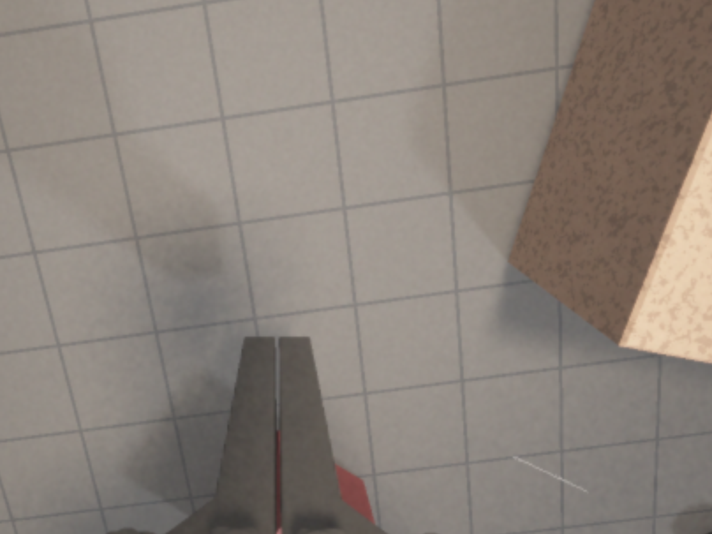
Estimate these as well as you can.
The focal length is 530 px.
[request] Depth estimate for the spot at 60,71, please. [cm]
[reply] 12.2
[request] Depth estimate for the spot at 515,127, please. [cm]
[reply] 15.2
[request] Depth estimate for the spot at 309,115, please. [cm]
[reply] 14.0
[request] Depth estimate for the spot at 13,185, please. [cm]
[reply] 13.0
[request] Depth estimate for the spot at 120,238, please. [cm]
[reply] 14.2
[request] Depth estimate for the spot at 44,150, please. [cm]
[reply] 12.9
